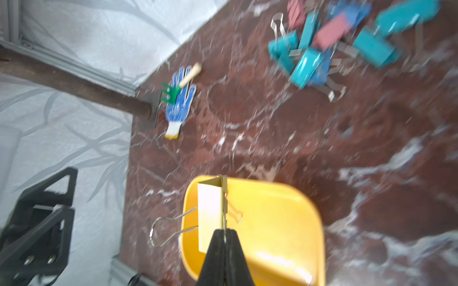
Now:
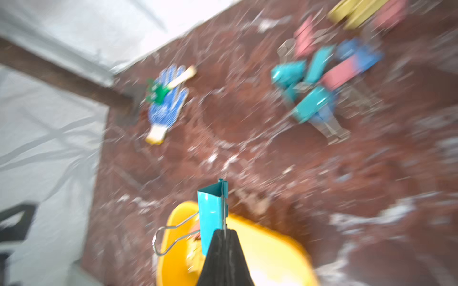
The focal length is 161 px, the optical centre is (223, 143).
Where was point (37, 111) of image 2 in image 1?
[78, 126]
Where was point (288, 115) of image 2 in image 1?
[287, 85]
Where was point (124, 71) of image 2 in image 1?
[143, 83]
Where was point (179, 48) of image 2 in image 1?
[186, 51]
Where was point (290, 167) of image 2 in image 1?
[293, 134]
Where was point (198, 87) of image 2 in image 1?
[205, 80]
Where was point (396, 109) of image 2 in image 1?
[394, 53]
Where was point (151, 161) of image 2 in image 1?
[170, 155]
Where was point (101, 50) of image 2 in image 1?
[123, 68]
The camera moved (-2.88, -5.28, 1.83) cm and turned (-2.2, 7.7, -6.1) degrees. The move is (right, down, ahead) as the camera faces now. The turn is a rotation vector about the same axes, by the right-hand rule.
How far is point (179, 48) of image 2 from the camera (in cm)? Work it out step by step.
Same point in image 1: (186, 51)
Lens distortion: small, but non-square pixels can throw off triangulation
Estimated depth ≈ 49.2 cm
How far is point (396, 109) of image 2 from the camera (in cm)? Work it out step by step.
Same point in image 1: (394, 53)
Lens distortion: small, but non-square pixels can throw off triangulation
Estimated depth ≈ 21.5 cm
